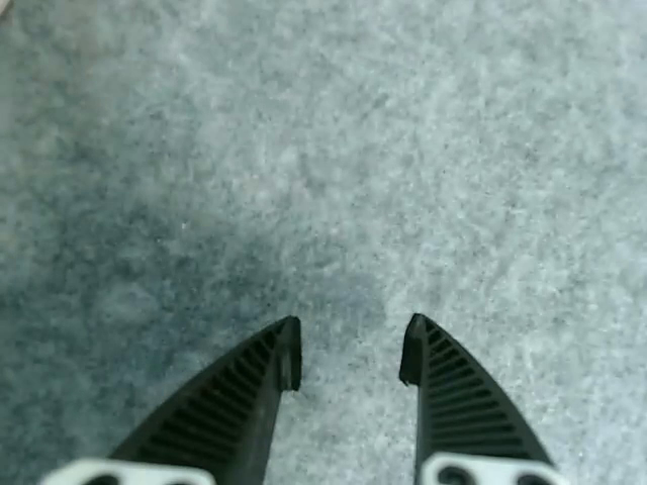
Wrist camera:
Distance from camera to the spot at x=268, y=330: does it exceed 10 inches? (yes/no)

no

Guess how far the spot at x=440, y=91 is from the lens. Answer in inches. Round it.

6 inches

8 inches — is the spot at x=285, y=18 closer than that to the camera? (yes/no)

yes

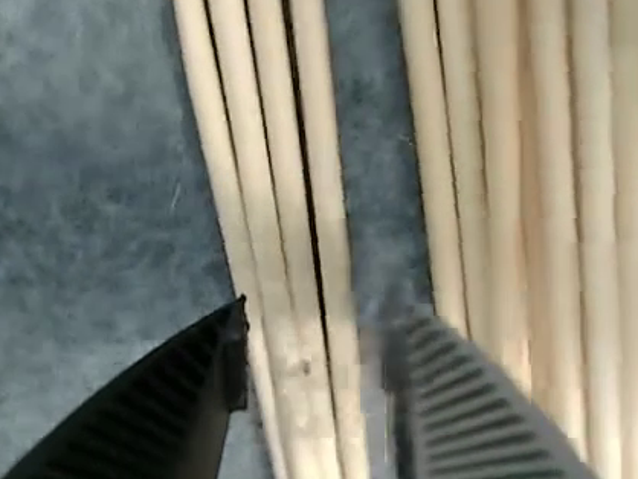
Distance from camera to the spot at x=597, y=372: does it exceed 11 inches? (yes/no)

no

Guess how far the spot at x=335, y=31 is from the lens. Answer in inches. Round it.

5 inches

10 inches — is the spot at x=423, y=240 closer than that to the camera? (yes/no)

yes

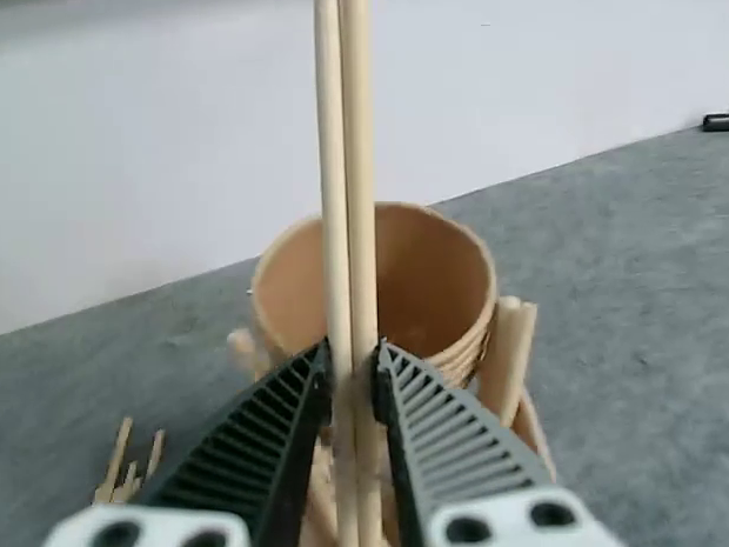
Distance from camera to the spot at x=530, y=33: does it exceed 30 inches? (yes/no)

no

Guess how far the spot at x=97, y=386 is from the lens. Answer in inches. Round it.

15 inches

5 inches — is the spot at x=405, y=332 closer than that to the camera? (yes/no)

no

